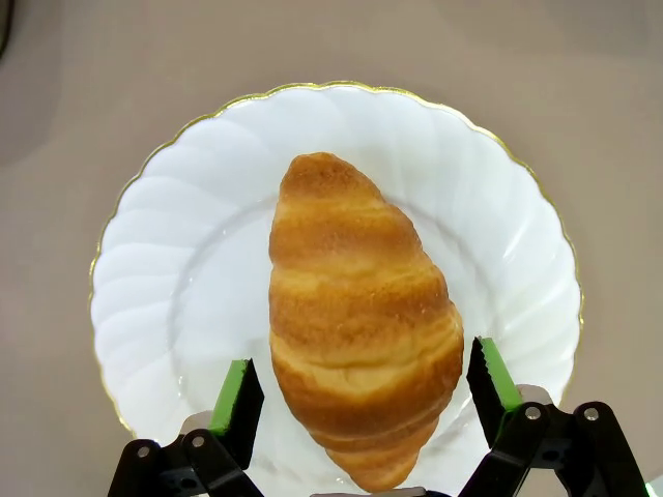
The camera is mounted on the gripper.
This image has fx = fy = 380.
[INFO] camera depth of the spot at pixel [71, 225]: 15.5 centimetres
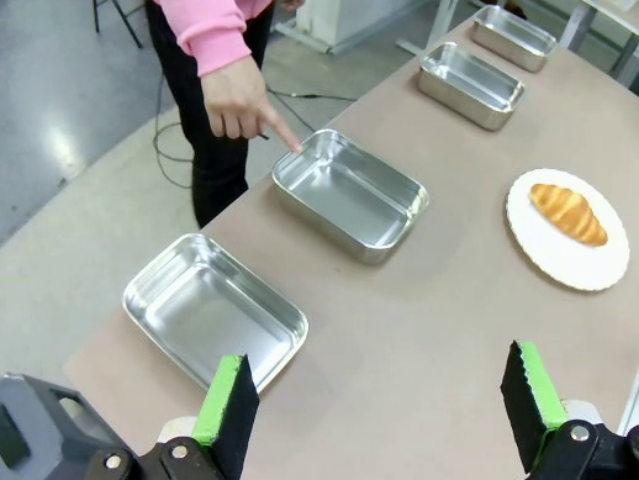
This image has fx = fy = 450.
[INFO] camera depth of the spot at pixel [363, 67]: 221.6 centimetres
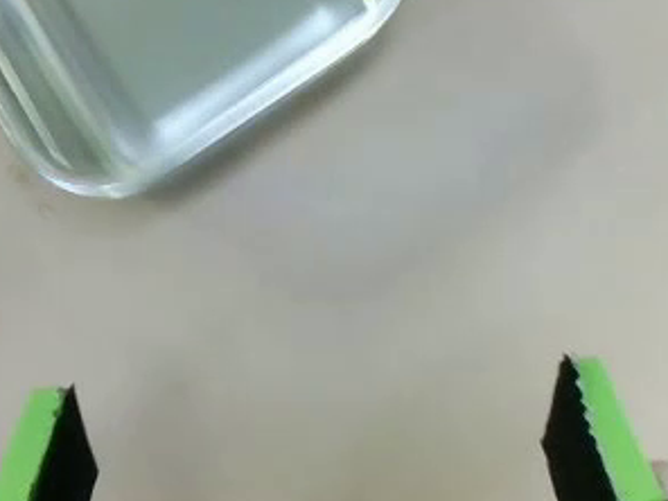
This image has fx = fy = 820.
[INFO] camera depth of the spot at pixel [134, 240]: 27.4 centimetres
